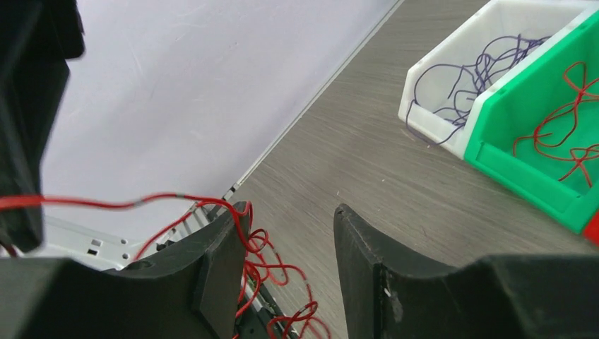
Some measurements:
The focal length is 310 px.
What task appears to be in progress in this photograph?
Sorting wires into bins
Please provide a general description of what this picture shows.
A black gripper is near a tangle of red wire above a wooden surface, with a white bin holding dark purplish wires and a green bin holding red wires at the upper right.
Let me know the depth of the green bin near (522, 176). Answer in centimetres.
27.2 cm
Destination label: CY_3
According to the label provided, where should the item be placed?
CY_3
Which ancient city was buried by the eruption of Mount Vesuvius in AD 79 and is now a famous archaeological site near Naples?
Pompeii
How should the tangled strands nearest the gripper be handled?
Gently, without pulling or snagging them
